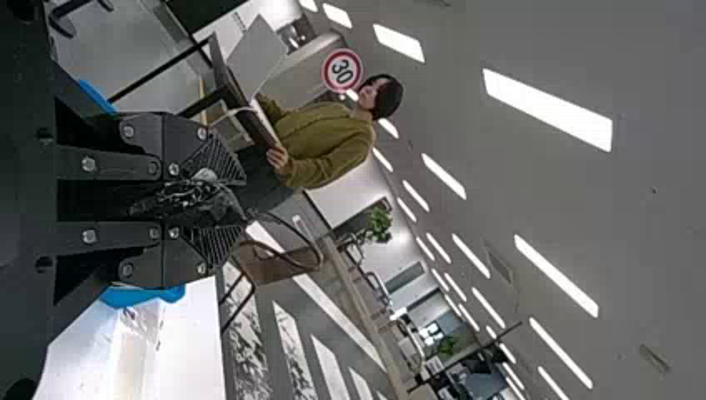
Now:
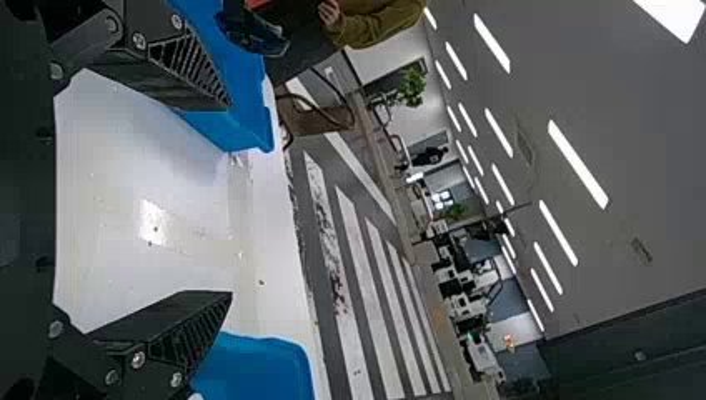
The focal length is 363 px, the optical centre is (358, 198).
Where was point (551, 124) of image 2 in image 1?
[518, 238]
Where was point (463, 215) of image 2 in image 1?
[456, 348]
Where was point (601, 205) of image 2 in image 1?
[593, 314]
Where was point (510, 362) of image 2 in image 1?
out of view
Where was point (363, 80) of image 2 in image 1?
[332, 224]
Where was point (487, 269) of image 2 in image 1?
out of view
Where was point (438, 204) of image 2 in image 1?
[428, 339]
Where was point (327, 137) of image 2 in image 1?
[297, 282]
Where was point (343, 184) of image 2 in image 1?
[320, 332]
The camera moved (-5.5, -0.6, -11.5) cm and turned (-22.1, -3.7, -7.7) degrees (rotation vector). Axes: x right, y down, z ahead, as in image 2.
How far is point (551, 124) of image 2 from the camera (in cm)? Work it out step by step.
Match in image 1: (518, 238)
Lens distortion: small
With the camera's turn undone = (518, 238) rotated by (22.1, 3.7, 7.7) degrees = (553, 119)
Shift in y = 119 - 124 = -5 px, too small to triangulate
Depth by eye ≈ 459.9 cm
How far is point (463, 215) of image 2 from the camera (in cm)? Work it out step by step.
Match in image 1: (456, 348)
Lens distortion: small
With the camera's turn undone = (456, 348) rotated by (22.1, 3.7, 7.7) degrees = (462, 214)
Shift in x = 462 - 463 = -1 px, too small to triangulate
Depth by eye ≈ 802.3 cm
